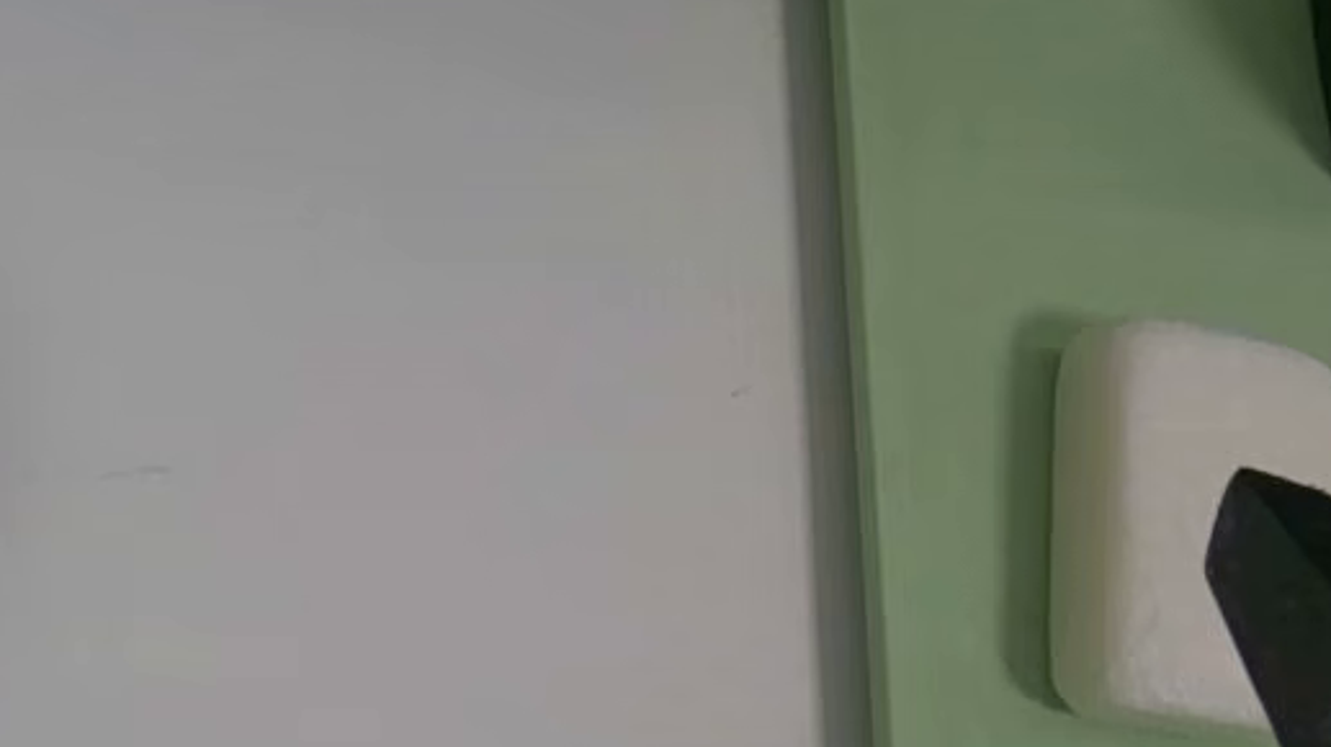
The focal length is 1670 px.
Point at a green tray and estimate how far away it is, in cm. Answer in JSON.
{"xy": [1087, 171], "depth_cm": 38.4}
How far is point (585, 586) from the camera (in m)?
0.334
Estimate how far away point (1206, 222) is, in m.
0.389
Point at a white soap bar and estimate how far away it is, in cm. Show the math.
Location: (1190, 403)
Edges: (1190, 728), (1210, 330)
Size in the image = √((1210 - 1190)² + (728 - 330)²) = 399 px
Physical size ≈ 8.5 cm
Depth = focal length · physical size / size in the image = 1670 · 8.5 / 399 = 35.6 cm
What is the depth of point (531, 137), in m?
0.353
